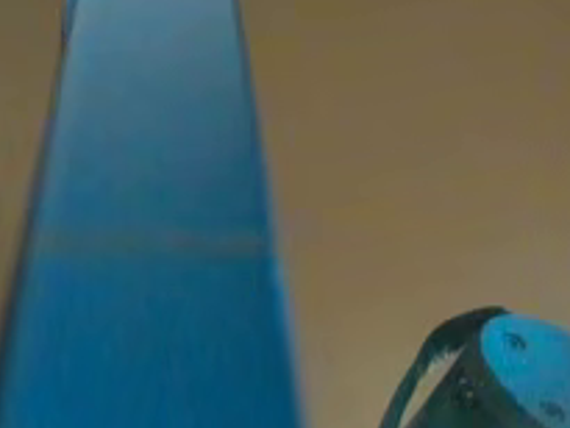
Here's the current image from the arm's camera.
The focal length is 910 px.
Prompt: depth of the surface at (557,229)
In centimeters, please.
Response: 95.5 centimeters.

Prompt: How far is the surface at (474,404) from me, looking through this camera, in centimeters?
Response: 24.0 centimeters.

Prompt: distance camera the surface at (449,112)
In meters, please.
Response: 0.945 meters.

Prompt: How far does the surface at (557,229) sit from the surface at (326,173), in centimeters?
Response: 23.9 centimeters.

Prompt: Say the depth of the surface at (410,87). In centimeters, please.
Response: 94.2 centimeters.

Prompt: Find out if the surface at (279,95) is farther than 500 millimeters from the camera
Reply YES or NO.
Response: YES.

